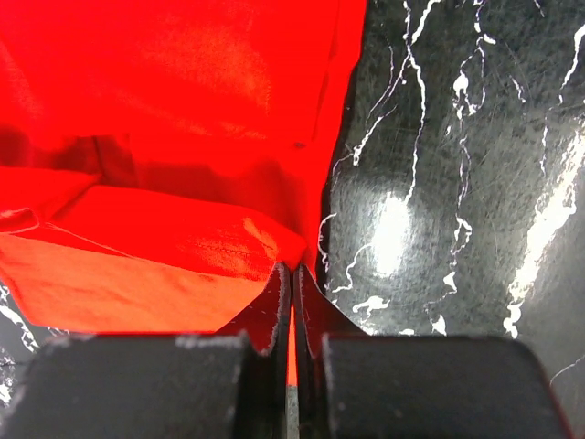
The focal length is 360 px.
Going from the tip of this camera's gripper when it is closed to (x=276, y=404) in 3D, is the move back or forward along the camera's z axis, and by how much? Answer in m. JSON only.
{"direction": "back", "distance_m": 0.091}

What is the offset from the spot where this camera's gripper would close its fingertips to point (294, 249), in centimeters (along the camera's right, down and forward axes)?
(0.1, -0.8, 1.3)

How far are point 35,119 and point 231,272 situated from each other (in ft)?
0.511

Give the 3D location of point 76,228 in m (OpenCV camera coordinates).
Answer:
(-0.112, 0.002, 0.181)

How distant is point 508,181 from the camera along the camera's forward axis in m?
0.171

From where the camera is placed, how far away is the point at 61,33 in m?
0.180

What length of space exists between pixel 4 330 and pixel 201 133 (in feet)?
1.087

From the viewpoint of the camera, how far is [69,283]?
252 mm

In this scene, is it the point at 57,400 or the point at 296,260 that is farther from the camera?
the point at 296,260

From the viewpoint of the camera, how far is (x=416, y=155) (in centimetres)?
17.7

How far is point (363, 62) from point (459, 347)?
0.158 metres

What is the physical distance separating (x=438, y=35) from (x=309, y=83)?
6.0 centimetres

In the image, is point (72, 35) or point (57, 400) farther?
point (72, 35)

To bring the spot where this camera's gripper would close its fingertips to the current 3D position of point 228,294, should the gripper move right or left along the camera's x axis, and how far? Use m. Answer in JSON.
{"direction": "left", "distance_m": 0.038}

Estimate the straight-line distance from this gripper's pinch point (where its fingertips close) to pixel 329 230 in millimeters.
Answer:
65

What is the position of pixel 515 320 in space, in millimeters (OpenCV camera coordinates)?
(126, 56, 203)

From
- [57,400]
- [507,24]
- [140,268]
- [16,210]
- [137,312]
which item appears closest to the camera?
[57,400]

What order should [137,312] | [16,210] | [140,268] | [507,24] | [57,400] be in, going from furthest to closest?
[137,312]
[140,268]
[16,210]
[507,24]
[57,400]

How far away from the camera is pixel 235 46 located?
0.554 feet

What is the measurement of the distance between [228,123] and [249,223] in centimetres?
5.6

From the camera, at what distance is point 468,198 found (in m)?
0.180

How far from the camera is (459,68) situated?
15.6cm

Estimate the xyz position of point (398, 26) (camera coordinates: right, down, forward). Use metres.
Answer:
(0.045, -0.086, 0.154)

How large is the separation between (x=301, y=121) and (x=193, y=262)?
88mm

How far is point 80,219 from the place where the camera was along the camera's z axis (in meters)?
0.185

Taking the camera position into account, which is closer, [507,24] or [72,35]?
[507,24]

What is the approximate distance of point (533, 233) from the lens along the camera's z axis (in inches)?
7.04
